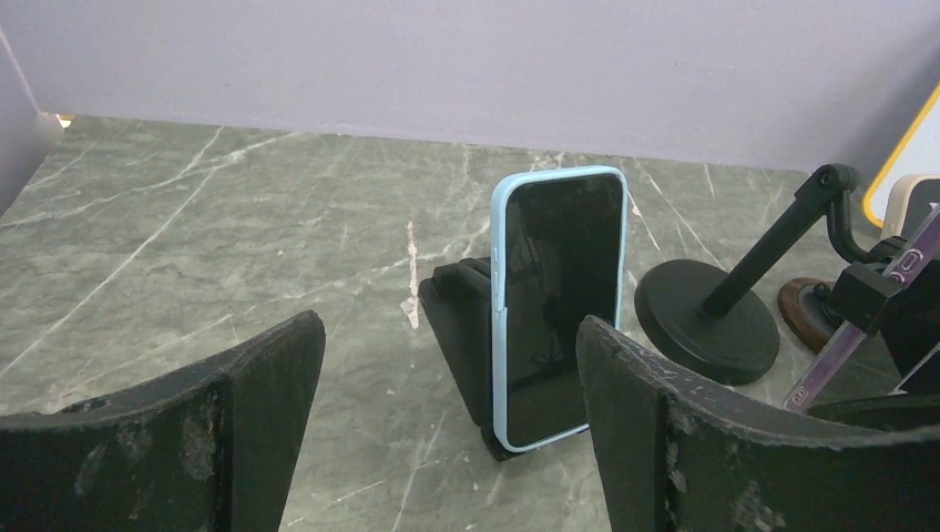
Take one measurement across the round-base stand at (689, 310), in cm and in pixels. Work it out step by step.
Physical size ≈ 11.0 cm
Edge pixels: (639, 286), (776, 354)
Size in the image = √((776 − 639)² + (354 − 286)²) = 153 px
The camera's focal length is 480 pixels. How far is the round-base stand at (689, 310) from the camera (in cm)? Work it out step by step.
Depth = focal length × physical size / size in the image = 480 × 11.0 / 153 = 34.5 cm
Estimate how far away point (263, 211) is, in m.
0.374
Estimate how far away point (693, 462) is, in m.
0.073
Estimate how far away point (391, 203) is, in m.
0.407
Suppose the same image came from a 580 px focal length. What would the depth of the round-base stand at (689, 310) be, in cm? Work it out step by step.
Depth = focal length × physical size / size in the image = 580 × 11.0 / 153 = 41.7 cm
